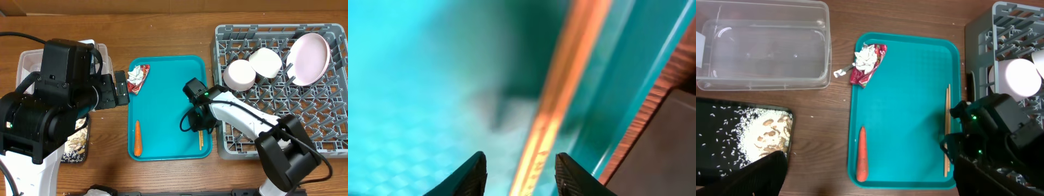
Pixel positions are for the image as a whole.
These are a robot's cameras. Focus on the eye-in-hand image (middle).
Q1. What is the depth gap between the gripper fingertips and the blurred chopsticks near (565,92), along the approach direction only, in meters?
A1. 0.017 m.

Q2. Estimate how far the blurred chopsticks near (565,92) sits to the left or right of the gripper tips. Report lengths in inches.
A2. Right: 1.0 in.

